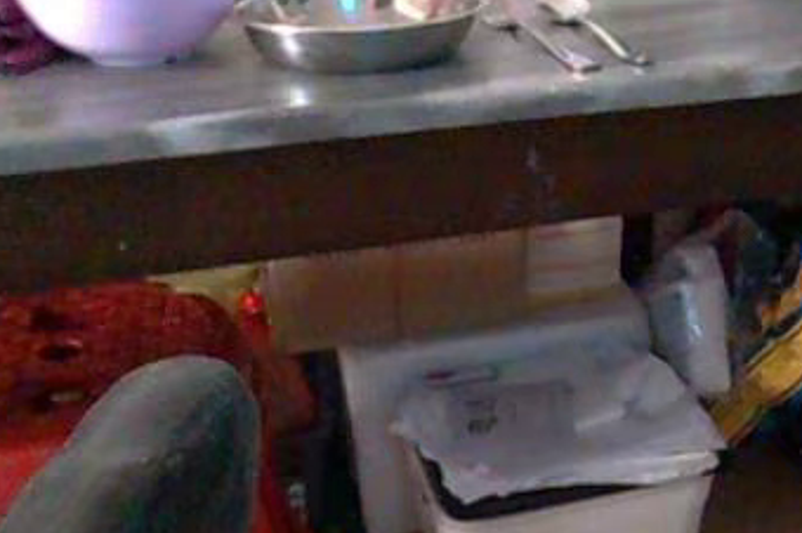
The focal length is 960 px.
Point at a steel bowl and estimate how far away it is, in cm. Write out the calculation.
Location: (321, 34)
Edge pixels: (246, 27), (470, 27)
Apparent size = 470 - 246 = 224 px
True size ≈ 13.0 cm
Distance = focal length × true size / apparent size = 960 × 13.0 / 224 = 55.7 cm
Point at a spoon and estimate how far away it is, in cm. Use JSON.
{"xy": [569, 8], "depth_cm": 67.5}
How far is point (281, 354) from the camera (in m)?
1.114
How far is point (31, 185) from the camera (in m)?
0.496
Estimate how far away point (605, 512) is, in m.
1.024
